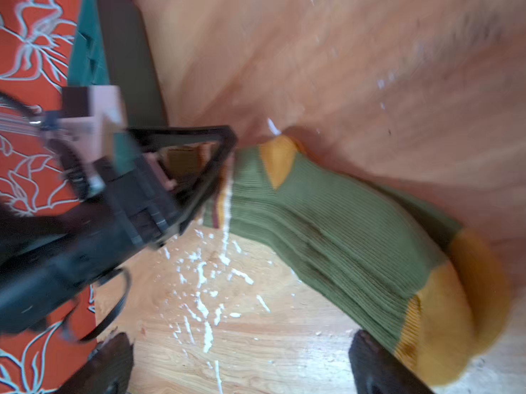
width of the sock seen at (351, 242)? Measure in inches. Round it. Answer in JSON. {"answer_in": 3}
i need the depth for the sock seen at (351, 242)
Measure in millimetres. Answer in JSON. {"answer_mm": 163}
